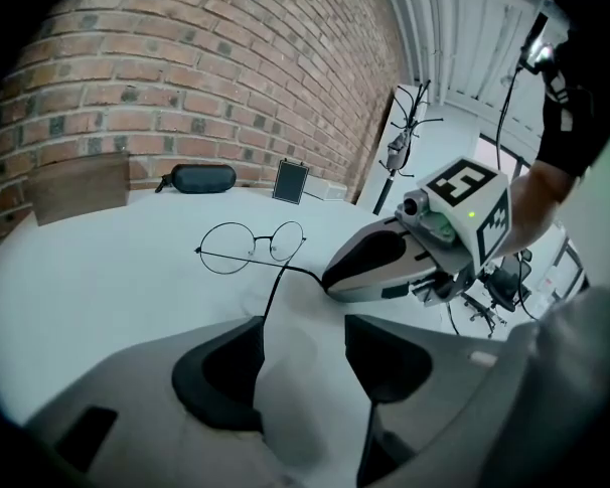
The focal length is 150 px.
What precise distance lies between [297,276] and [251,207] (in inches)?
8.91

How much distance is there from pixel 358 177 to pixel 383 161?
10.17 inches

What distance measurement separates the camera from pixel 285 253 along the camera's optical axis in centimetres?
22.6

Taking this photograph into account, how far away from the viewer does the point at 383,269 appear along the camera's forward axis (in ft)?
0.42

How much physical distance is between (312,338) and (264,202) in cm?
35.4

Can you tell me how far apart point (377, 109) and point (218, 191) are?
4.573 feet

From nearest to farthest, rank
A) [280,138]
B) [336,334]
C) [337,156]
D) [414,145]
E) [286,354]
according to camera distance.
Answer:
[286,354], [336,334], [280,138], [337,156], [414,145]

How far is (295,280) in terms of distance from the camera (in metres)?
0.18

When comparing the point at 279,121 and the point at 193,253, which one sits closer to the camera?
the point at 193,253

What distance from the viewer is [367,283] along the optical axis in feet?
0.42

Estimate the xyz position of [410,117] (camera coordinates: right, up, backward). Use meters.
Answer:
(0.714, 0.864, -0.722)

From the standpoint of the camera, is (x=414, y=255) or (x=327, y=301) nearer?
(x=414, y=255)

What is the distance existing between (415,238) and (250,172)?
532mm

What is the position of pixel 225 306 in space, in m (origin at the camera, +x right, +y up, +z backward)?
(-0.072, -0.057, -0.124)

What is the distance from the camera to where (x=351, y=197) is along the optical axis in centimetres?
138.9

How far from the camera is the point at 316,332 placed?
0.434ft

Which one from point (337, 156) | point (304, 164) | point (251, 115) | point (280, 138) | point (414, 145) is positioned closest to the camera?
point (251, 115)

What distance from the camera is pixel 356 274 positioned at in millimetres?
139

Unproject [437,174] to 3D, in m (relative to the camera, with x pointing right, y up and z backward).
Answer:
(0.140, 0.074, -0.122)

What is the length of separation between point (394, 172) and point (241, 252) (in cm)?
111.4

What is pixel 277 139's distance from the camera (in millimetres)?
498

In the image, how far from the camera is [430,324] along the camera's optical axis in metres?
0.18

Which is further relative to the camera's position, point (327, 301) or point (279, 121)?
point (279, 121)
